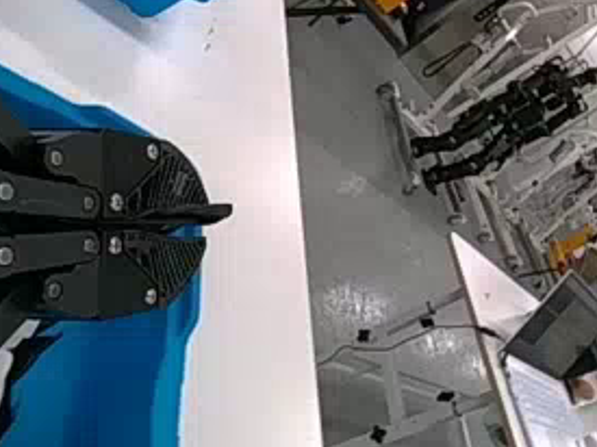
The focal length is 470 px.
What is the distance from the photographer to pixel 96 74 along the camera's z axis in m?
0.413

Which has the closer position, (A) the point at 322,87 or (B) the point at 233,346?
(B) the point at 233,346

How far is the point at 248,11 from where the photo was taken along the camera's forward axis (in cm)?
69.6

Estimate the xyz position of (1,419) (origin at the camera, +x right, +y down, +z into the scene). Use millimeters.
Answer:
(-144, 96, 249)

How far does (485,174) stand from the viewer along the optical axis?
4294 millimetres

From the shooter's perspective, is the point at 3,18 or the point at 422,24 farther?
the point at 422,24

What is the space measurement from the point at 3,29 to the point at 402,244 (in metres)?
2.503

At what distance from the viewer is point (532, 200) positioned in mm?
4922

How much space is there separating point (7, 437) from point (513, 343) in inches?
37.32

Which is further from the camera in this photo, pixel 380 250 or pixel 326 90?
pixel 326 90

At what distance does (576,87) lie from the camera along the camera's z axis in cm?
276.9

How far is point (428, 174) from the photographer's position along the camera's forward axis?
11.206 ft

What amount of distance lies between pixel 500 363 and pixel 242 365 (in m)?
0.743

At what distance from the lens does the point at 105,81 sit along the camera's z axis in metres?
0.416

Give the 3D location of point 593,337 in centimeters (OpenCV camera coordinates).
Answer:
(76.6, 29.8, 113.7)

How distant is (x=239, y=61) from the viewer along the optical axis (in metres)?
0.602

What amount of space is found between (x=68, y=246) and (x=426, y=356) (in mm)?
2385
